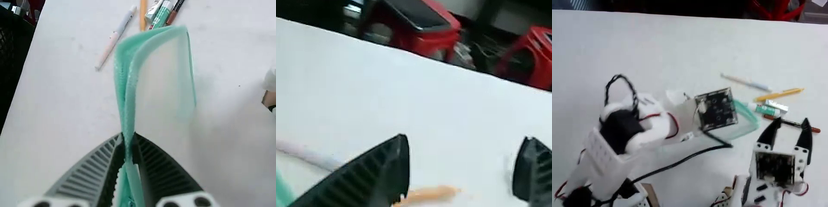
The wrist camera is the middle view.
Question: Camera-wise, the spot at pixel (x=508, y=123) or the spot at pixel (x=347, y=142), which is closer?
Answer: The spot at pixel (x=347, y=142).

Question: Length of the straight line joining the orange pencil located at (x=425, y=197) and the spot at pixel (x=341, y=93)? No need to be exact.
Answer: 0.16 meters.

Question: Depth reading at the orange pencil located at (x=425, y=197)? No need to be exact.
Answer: 0.42 meters.

